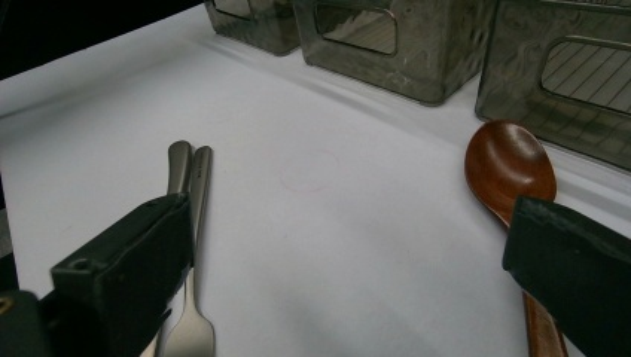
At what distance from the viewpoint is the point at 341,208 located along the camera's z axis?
0.181 m

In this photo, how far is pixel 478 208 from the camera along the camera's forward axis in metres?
0.164

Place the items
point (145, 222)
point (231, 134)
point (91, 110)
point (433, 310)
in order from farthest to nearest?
1. point (91, 110)
2. point (231, 134)
3. point (433, 310)
4. point (145, 222)

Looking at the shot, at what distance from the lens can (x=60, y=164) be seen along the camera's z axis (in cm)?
26.8

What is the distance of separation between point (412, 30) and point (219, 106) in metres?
0.172

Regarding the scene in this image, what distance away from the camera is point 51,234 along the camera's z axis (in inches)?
8.27

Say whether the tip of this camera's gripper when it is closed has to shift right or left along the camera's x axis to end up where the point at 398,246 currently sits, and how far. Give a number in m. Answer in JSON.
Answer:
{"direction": "right", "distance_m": 0.032}

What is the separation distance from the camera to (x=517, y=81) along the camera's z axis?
0.594ft

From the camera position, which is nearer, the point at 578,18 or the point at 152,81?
the point at 578,18

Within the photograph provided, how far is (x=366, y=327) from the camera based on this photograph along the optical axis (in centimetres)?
13.4

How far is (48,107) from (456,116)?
1.356 feet

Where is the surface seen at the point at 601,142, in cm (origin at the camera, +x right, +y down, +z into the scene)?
(14.7, -1.9, 16.5)

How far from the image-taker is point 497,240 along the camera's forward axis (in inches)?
5.94

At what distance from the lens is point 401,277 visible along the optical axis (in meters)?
0.147

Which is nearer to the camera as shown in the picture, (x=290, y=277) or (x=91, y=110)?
(x=290, y=277)

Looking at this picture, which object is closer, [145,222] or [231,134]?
[145,222]

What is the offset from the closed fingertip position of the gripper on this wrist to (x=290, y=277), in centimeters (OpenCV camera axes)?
(-2.1, 4.2, 4.5)

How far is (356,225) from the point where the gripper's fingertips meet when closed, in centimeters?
6.3

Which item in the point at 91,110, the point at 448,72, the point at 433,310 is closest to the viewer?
the point at 433,310

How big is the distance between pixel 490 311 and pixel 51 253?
0.242 metres

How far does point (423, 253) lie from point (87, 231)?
0.204 meters

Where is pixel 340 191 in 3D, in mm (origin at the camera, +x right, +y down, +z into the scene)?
(15, 8, 191)

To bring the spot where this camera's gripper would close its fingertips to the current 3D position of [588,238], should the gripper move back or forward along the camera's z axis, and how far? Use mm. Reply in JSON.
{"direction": "back", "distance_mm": 48}

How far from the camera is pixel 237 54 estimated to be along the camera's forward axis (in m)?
0.364

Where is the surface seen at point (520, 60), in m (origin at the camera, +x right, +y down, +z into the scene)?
(0.111, -0.064, 0.174)

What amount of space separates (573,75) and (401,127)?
131mm

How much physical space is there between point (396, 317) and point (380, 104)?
158mm
